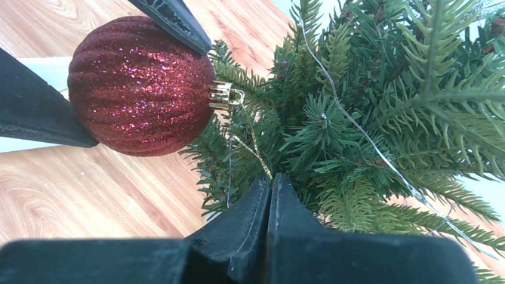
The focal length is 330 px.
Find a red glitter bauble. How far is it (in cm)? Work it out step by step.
Pixel: (140, 78)
Endpoints: (76, 48), (201, 131)
Apparent size = √((201 − 76)² + (131 − 48)²) = 150 px
Actual size ≈ 5.5 cm
Depth = focal length × actual size ÷ apparent size = 330 × 5.5 ÷ 150 = 12.1 cm
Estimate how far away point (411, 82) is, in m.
0.12
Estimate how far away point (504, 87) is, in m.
0.09
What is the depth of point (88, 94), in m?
0.12
